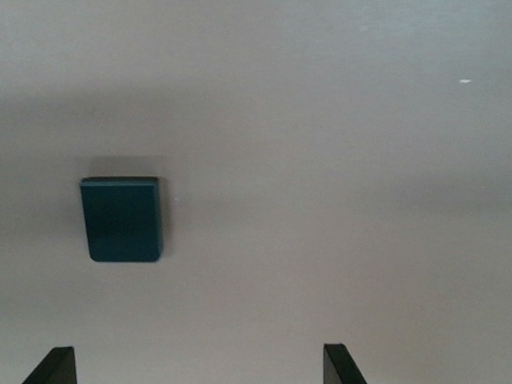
Operator: Would you say the phone is left or right of the gripper?
Robot: My answer: left.
Operator: Looking at the wrist camera feed, what's the up/down separation between the phone and the gripper's pointing line?
Robot: Looks like 0.5 inches up.
